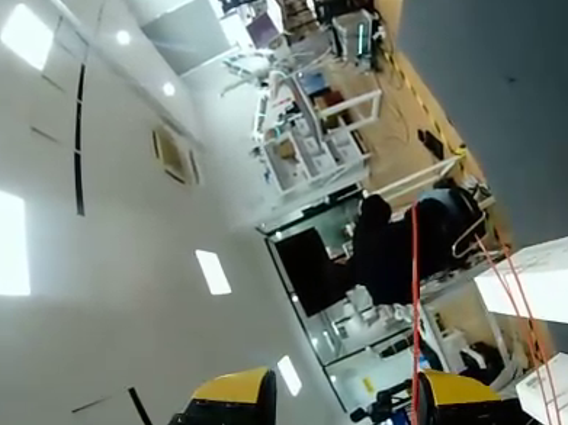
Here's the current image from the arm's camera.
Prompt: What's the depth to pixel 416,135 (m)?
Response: Roughly 2.475 m.

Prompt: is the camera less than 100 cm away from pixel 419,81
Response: No.

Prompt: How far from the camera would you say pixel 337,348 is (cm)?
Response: Roughly 572.4 cm.

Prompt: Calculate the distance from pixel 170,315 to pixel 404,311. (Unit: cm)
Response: Roughly 199.3 cm.

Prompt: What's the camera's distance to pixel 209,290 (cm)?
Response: Roughly 353.2 cm.

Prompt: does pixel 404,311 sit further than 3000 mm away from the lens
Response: No.

